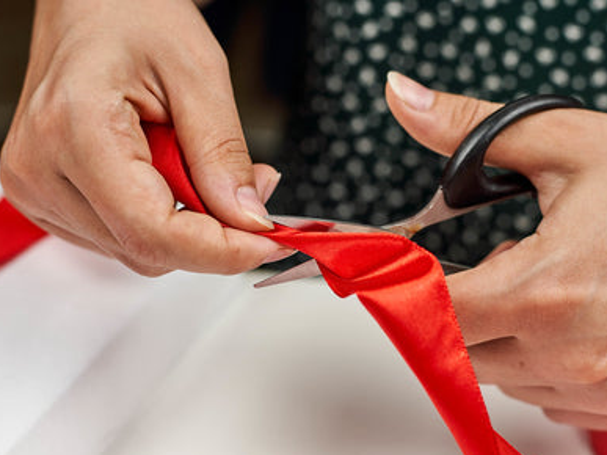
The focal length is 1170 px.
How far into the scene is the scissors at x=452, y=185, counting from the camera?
Around 39.0cm.

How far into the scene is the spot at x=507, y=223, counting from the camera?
Around 51.4cm.

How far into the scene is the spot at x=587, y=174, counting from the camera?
Around 37.8cm.

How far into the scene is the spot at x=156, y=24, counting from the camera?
Around 39.4cm.

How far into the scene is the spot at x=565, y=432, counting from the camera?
Around 42.8cm.

